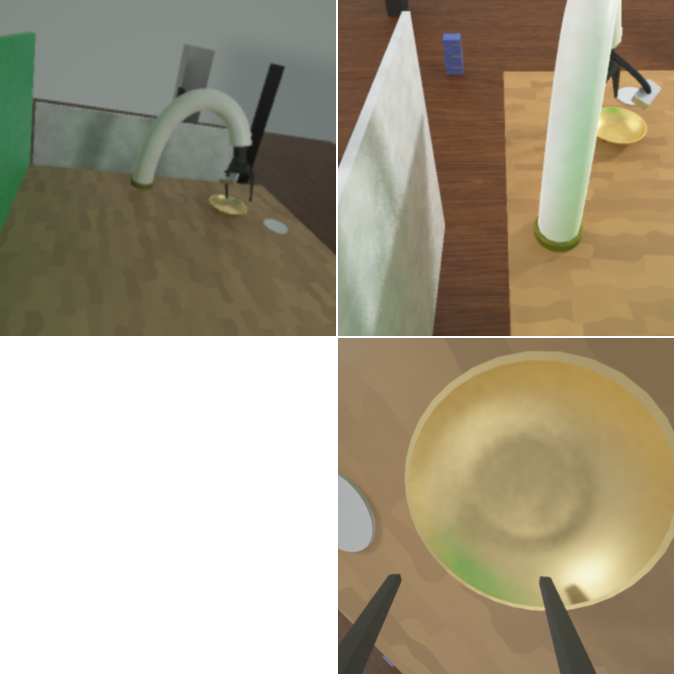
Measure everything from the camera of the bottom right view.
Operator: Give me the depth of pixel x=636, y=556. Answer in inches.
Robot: Roughly 4.4 in from the viewpoint.
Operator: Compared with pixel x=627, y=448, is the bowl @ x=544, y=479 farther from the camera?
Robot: Yep
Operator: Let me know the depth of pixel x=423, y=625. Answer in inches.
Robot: Close to 8.7 in.
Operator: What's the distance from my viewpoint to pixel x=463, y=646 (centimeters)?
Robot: I'd estimate 21.9 cm.
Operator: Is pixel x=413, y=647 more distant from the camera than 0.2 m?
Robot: Yep
